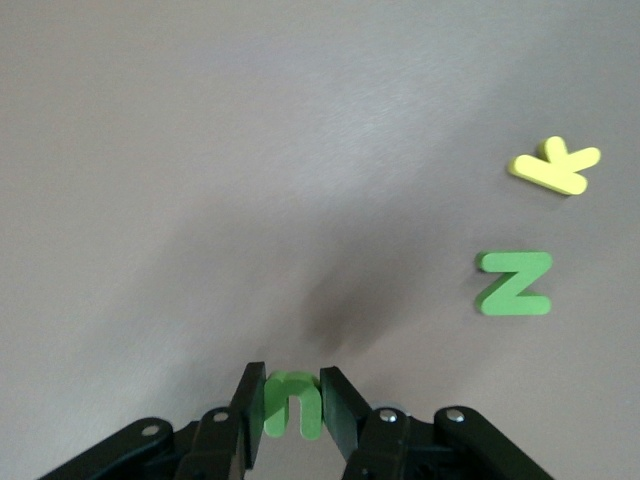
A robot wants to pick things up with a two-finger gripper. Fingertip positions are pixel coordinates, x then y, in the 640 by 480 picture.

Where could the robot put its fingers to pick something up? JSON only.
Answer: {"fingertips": [[530, 209], [564, 118]]}

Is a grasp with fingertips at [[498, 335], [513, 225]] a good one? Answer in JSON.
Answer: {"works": true}

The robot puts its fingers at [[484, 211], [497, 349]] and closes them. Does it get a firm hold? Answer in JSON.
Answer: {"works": true}

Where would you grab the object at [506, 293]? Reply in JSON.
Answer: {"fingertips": [[509, 207], [510, 352]]}

